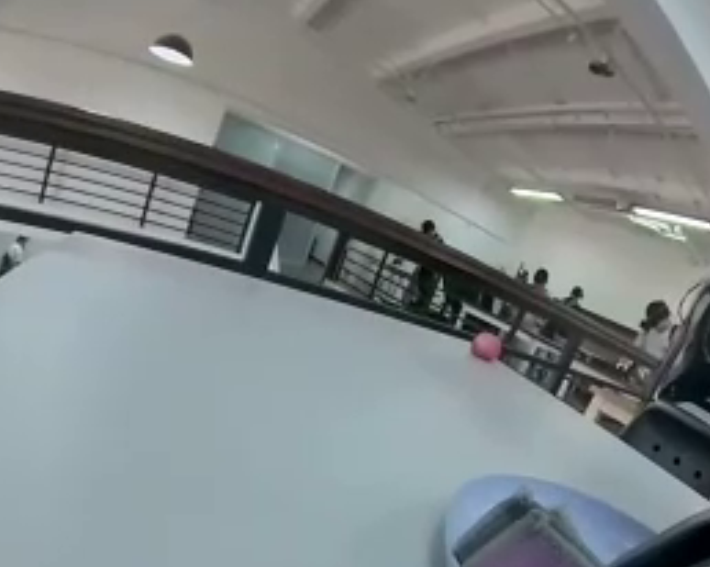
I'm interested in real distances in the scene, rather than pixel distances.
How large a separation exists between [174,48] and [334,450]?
586.6 centimetres

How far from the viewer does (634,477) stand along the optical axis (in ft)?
1.618

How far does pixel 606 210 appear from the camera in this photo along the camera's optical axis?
5.334m

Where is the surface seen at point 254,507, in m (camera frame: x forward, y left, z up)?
(0.224, 0.065, -0.129)

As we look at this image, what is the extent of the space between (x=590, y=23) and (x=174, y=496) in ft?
14.174

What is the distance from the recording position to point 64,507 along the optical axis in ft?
0.573

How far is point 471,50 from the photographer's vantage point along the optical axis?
4769mm

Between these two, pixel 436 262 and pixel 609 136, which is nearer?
pixel 436 262

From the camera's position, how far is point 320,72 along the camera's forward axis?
6.487 metres

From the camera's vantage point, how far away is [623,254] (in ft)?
16.815

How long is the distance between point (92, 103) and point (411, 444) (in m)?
6.997

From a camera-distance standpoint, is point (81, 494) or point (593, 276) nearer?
point (81, 494)

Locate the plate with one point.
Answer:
[466, 521]

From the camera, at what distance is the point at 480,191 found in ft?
22.862

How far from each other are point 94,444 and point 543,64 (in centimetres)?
535.9

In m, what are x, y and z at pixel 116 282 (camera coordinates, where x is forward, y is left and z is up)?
(0.574, 0.333, 0.014)

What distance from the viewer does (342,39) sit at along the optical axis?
243.17 inches

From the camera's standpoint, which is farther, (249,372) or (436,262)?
(436,262)
